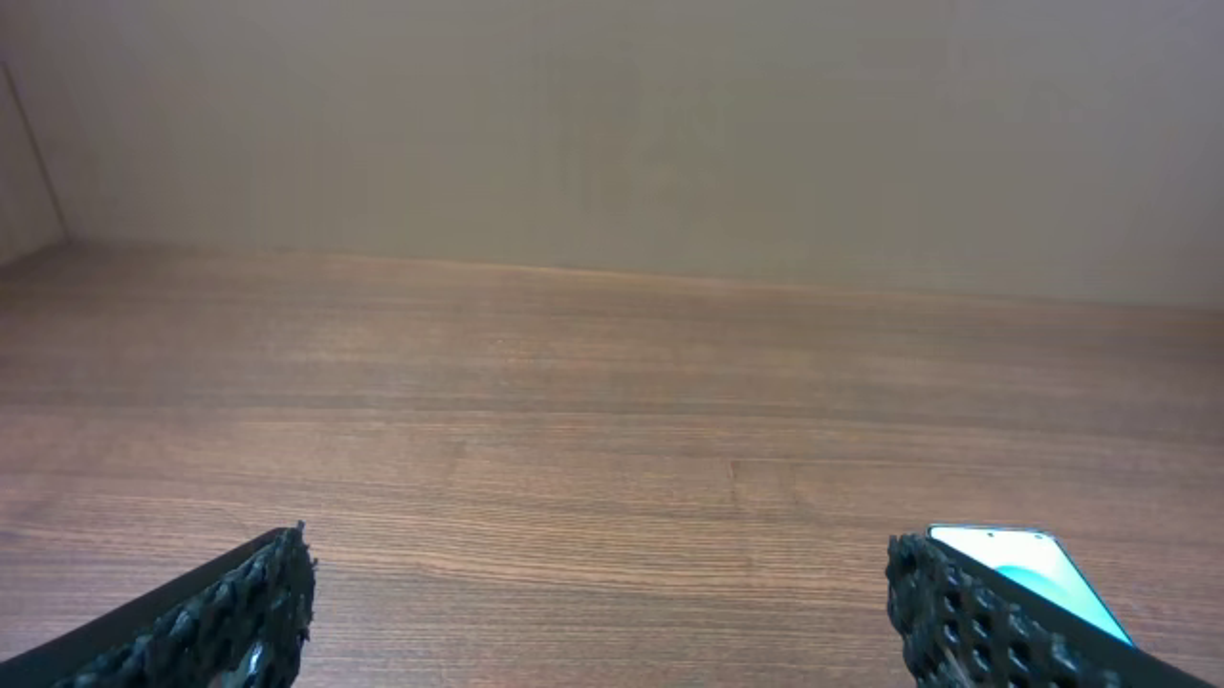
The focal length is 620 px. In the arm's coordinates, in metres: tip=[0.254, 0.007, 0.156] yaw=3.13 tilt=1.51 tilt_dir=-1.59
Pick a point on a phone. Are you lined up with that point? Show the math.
Phone: pixel (1022, 553)
Where the gripper would land if it went straight down: below the image
Offset right in the image ≈ 0.227 m
Offset up in the image ≈ 0.162 m
Image right, in the arm's axes = (cos(yaw), sin(yaw)) = (cos(3.13), sin(3.13)) = (-1.000, 0.012)
Image up, in the arm's axes = (-sin(yaw), cos(yaw)) = (-0.012, -1.000)
Move = offset right × image right + offset up × image up = 0.227 × (-1.000, 0.012) + 0.162 × (-0.012, -1.000) = (-0.229, -0.159) m
Goal = tip + move = (0.254, 0.007) + (-0.229, -0.159) = (0.025, -0.152) m
Distance to move = √((-0.229)² + (-0.159)²) = 0.279 m
Lined up (within 0.02 m)? 0.279 ≥ 0.02, so no
